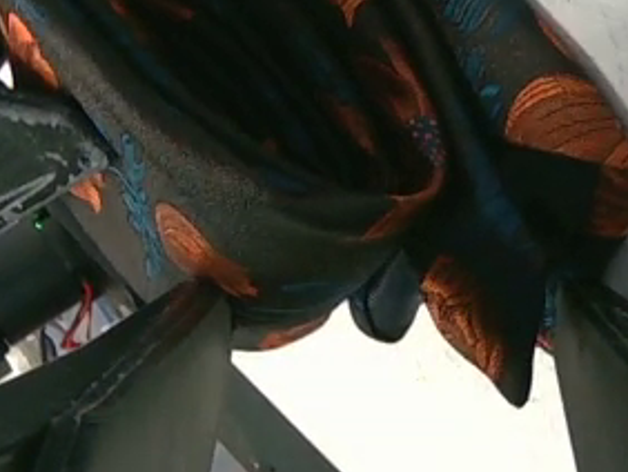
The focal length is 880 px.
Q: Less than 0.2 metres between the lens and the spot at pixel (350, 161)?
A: Yes.
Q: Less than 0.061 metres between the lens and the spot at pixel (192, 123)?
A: No.
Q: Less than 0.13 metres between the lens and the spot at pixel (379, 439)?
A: No.
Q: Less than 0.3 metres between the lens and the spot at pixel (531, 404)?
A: Yes.
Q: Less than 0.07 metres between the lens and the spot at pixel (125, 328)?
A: No.
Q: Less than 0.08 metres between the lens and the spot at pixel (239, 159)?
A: No.
